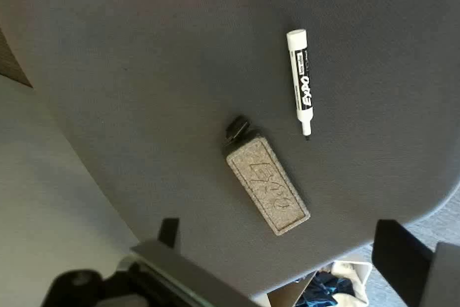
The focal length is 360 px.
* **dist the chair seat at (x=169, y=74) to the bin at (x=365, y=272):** 106 centimetres.
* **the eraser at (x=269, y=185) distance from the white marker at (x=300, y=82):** 12 centimetres.
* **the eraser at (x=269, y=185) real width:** 5 centimetres.
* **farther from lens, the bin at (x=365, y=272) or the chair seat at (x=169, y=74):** The bin.
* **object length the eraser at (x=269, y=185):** 15 centimetres.
